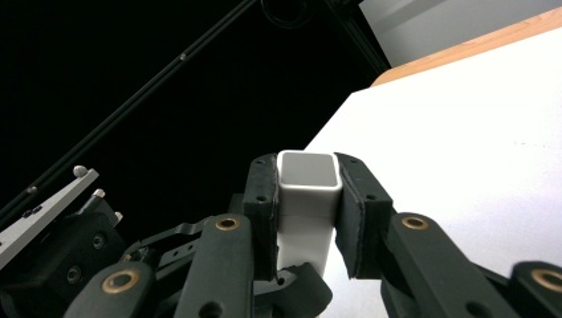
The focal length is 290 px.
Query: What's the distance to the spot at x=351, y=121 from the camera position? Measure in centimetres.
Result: It's 52.2cm away.
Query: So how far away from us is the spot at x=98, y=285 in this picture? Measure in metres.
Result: Roughly 0.054m from the viewpoint.
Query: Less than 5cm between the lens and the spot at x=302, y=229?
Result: no
